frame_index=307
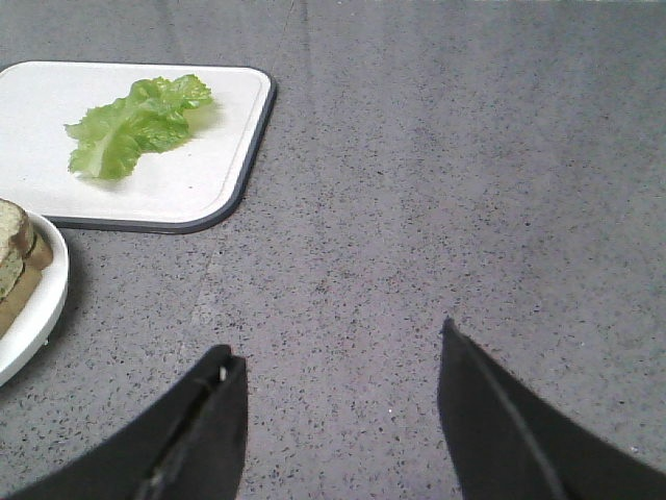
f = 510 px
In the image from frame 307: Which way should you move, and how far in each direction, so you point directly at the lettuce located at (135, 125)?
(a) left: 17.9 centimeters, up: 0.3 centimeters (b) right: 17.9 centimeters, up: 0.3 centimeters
(a)
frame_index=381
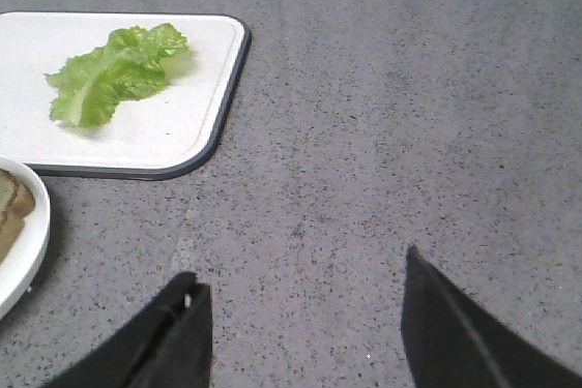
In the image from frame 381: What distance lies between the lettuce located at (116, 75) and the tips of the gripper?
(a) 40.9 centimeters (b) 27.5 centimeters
(a)
